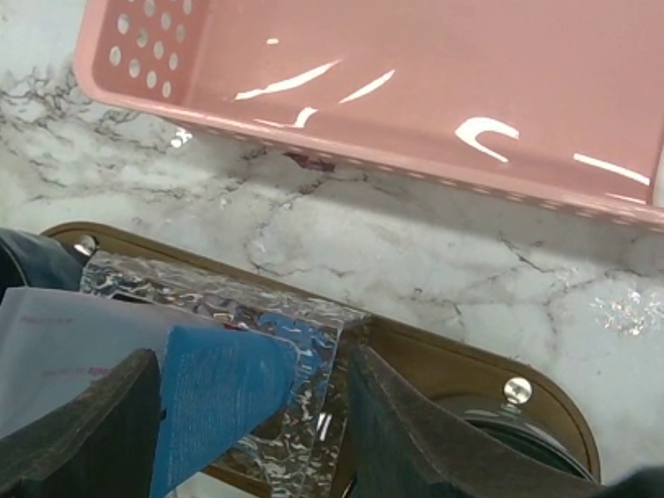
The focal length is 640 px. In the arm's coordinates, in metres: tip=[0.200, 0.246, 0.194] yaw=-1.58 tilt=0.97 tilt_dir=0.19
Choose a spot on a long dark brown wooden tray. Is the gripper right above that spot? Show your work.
Long dark brown wooden tray: pixel (455, 358)
Going straight down, the gripper lands at: (322, 352)
Offset right in the picture ≈ 0.041 m
Offset up in the picture ≈ -0.006 m
Picture right, in the arm's axes = (cos(yaw), sin(yaw)) = (cos(-1.58), sin(-1.58)) = (-0.009, -1.000)
Picture up, in the arm's axes = (-sin(yaw), cos(yaw)) = (1.000, -0.009)
Move = offset right * picture right + offset up * picture up = 0.041 * (-0.009, -1.000) + (-0.006) * (1.000, -0.009) = (-0.006, -0.041) m
New position = tip + move = (0.200, 0.246) + (-0.006, -0.041) = (0.194, 0.205) m
Distance to move = sqrt((-0.006)^2 + (-0.041)^2) = 0.041 m
Lined up (within 0.02 m)? 0.041 >= 0.02, so no
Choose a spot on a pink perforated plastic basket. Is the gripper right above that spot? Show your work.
Pink perforated plastic basket: pixel (403, 31)
Going straight down, the gripper lands at: (322, 352)
Offset right in the picture ≈ 0.023 m
Offset up in the picture ≈ 0.154 m
Picture right, in the arm's axes = (cos(yaw), sin(yaw)) = (cos(-1.58), sin(-1.58)) = (-0.009, -1.000)
Picture up, in the arm's axes = (-sin(yaw), cos(yaw)) = (1.000, -0.009)
Move = offset right * picture right + offset up * picture up = 0.023 * (-0.009, -1.000) + 0.154 * (1.000, -0.009) = (0.154, -0.024) m
New position = tip + move = (0.200, 0.246) + (0.154, -0.024) = (0.354, 0.222) m
Distance to move = sqrt(0.154^2 + (-0.024)^2) = 0.156 m
Lined up (within 0.02 m)? 0.156 >= 0.02, so no
